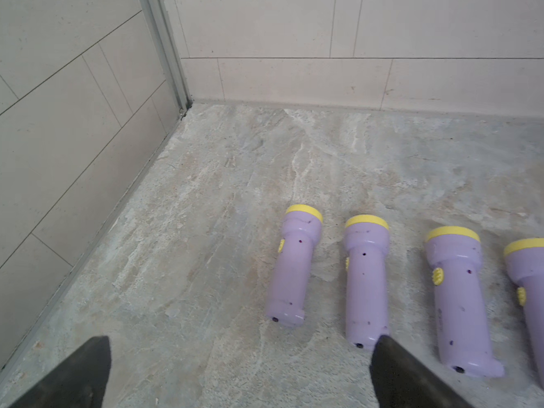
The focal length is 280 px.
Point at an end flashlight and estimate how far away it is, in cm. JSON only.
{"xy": [294, 268], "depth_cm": 28.0}
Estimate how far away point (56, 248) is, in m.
0.387
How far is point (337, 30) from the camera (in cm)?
44.5
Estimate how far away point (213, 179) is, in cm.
43.0
